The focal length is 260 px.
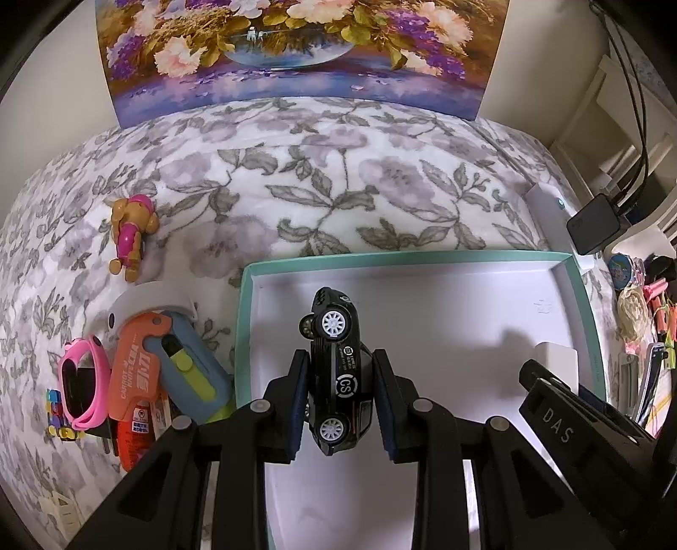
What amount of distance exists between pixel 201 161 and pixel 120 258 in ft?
0.40

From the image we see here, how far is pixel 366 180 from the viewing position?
22.3 cm

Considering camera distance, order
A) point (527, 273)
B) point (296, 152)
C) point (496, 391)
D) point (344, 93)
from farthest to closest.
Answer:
point (344, 93), point (296, 152), point (527, 273), point (496, 391)

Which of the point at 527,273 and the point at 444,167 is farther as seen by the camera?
the point at 444,167

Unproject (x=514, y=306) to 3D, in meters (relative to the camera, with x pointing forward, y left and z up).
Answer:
(0.183, -0.150, -0.013)

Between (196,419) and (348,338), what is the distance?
0.10m

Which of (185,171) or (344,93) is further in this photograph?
(344,93)

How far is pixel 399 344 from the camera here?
166 millimetres

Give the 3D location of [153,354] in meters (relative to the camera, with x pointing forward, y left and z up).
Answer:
(0.119, 0.105, -0.036)

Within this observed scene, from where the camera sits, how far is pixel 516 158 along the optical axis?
277mm

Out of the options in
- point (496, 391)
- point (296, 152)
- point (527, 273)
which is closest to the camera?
point (496, 391)

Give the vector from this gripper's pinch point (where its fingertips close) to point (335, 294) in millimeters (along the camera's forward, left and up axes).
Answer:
(-17, 0, 33)

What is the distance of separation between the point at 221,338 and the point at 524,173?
387 mm

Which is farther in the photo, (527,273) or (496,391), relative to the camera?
(527,273)

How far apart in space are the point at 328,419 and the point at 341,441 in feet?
0.04

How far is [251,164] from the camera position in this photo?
219 mm

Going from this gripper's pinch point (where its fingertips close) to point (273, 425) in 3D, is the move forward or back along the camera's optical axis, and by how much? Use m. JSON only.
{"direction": "back", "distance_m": 0.057}

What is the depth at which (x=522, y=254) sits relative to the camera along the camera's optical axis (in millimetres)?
173

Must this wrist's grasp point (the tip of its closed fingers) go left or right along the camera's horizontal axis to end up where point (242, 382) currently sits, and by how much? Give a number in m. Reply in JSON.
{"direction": "left", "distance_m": 0.051}

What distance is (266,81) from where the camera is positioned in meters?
0.26

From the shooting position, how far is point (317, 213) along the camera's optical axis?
0.20 m

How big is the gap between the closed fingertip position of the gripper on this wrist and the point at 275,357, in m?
0.05

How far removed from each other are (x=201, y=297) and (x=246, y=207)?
0.278 feet

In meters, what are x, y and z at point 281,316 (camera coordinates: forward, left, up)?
(0.168, 0.037, -0.017)

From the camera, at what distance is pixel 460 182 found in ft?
0.77

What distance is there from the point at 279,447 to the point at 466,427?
59 mm

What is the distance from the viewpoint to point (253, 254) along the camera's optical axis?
18.7 cm
